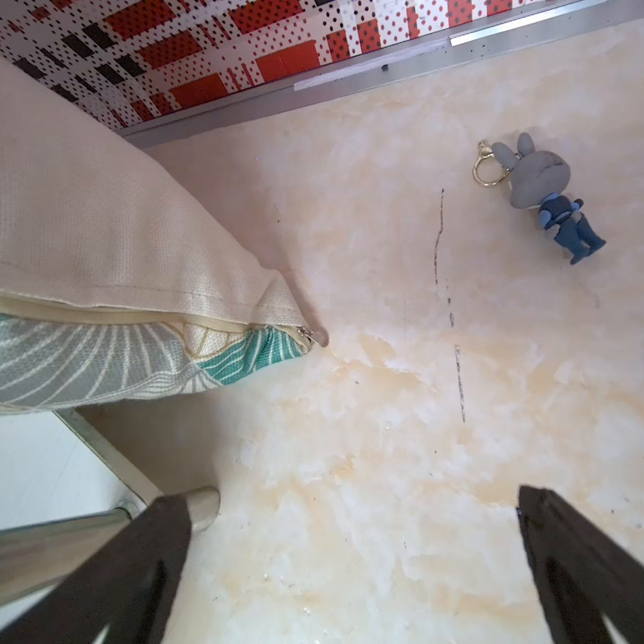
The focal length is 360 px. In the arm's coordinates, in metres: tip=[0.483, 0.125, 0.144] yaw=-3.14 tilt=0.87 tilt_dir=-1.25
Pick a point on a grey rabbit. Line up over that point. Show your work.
Grey rabbit: pixel (539, 177)
Spot straight below the gripper: (431, 489)
Error right in the image ≈ 0.075 m
Error up in the image ≈ 0.153 m
Image right, in the arm's axes = (cos(yaw), sin(yaw)) = (cos(-3.14), sin(-3.14)) = (-1.000, -0.002)
Image up, in the arm's axes = (-sin(yaw), cos(yaw)) = (0.002, -1.000)
Move = error right × image right + error up × image up = 0.075 × (-1.000, -0.002) + 0.153 × (0.002, -1.000) = (-0.075, -0.153) m
Target = tip + move = (0.483, 0.125) + (-0.075, -0.153) = (0.408, -0.028) m
Length of the move = √((-0.075)² + (-0.153)²) = 0.170 m
Lined up before the move (within 0.02 m)? 0.170 ≥ 0.02, so no
